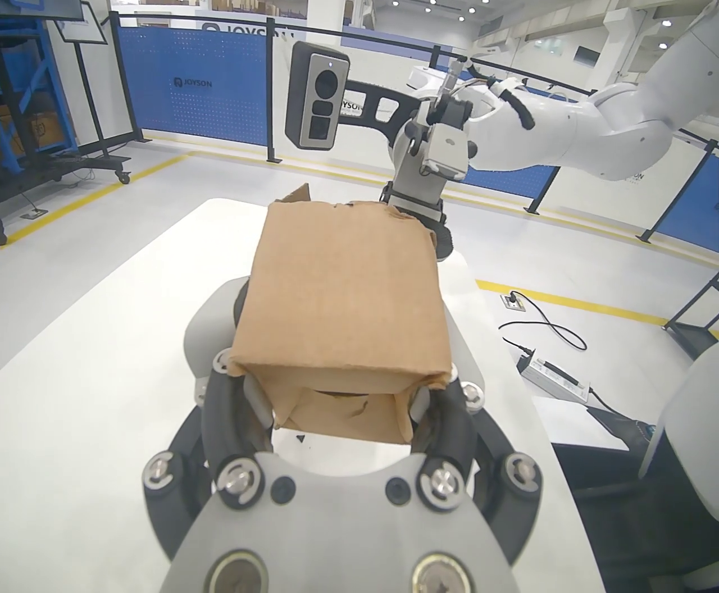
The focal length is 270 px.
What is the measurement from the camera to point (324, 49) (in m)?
0.173

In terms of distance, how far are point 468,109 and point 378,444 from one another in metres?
0.281

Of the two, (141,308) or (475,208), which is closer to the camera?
(141,308)

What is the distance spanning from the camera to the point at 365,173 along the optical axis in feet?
9.450

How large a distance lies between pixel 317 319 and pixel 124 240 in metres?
1.834

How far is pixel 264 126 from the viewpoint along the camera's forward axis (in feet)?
8.676

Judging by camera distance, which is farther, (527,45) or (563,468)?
(527,45)

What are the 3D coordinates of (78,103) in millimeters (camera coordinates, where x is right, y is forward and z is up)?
(-2273, 2054, 1699)

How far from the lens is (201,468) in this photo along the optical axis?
0.077 m

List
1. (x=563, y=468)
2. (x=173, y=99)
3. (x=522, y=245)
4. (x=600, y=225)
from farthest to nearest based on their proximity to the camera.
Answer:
(x=600, y=225), (x=173, y=99), (x=522, y=245), (x=563, y=468)

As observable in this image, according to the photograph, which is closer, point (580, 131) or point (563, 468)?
point (580, 131)

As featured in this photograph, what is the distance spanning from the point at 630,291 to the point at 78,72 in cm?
471.3

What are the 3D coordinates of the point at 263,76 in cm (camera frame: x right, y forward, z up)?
(-73.5, 236.2, 206.8)

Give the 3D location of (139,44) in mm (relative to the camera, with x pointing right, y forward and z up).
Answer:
(-1908, 2244, 2400)

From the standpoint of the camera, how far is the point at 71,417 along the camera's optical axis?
8.88 inches

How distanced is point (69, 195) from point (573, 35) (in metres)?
6.459

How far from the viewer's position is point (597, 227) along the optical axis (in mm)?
2798

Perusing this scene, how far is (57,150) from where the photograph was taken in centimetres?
197.0

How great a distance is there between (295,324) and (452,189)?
3407 mm

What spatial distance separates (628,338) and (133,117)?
15.156ft

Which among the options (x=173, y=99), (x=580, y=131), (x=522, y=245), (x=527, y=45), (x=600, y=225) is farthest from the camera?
(x=527, y=45)

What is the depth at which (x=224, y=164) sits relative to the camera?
261.0 cm

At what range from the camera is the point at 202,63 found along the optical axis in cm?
233.2
